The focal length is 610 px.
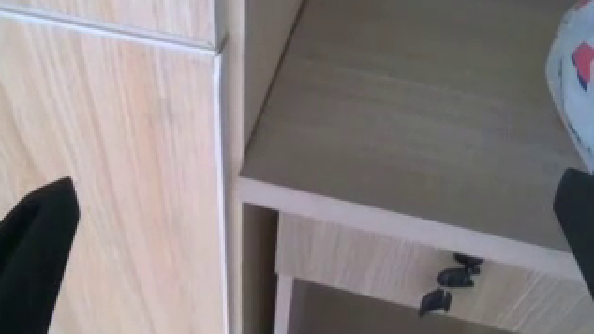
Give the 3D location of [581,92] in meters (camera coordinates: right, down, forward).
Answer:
(0.178, -0.045, 0.407)

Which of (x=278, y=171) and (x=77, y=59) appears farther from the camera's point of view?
(x=278, y=171)

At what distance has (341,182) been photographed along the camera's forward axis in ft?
1.464

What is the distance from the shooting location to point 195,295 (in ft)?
1.931

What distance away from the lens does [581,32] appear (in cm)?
43.1

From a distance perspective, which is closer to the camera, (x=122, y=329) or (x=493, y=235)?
(x=493, y=235)

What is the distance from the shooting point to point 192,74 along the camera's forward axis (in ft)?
1.230

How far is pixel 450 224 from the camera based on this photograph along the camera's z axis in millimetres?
431

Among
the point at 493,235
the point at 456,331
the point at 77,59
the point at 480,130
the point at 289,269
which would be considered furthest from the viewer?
the point at 456,331

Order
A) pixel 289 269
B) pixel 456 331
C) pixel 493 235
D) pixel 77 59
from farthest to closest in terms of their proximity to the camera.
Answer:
pixel 456 331 → pixel 289 269 → pixel 493 235 → pixel 77 59

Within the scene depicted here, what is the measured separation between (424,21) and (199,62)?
0.895ft

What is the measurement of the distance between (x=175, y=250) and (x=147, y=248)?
2.8 cm

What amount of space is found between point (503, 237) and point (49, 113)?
1.066ft

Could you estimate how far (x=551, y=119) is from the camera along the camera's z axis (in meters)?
0.506

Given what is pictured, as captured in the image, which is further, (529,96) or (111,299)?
(111,299)

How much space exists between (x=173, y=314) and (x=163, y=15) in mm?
373

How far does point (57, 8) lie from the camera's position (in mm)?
359

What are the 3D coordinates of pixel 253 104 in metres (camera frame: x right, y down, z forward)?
(-0.032, -0.043, 0.446)

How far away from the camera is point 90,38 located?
1.213ft

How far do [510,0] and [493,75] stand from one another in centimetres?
10.9

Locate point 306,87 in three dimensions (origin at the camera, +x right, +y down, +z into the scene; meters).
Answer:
(0.006, -0.062, 0.506)

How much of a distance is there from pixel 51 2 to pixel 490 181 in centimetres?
31.7

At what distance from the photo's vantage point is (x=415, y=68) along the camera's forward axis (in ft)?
1.737
